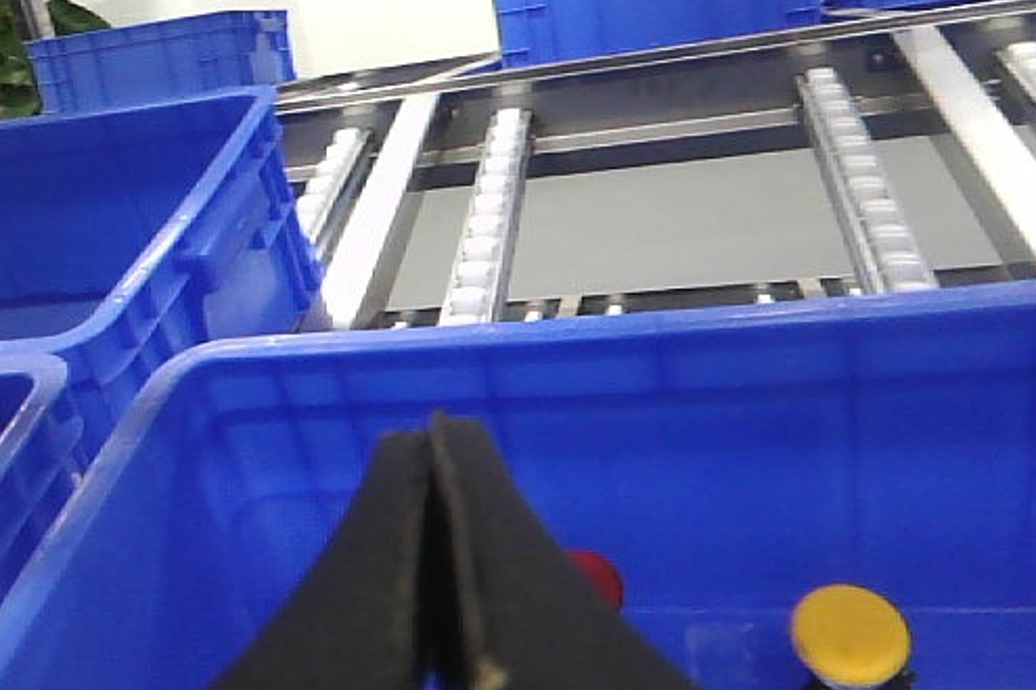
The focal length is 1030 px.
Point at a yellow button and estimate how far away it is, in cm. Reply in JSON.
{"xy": [848, 634], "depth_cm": 36.4}
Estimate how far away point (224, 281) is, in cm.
62.7
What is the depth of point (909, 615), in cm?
44.8
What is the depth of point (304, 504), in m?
0.482
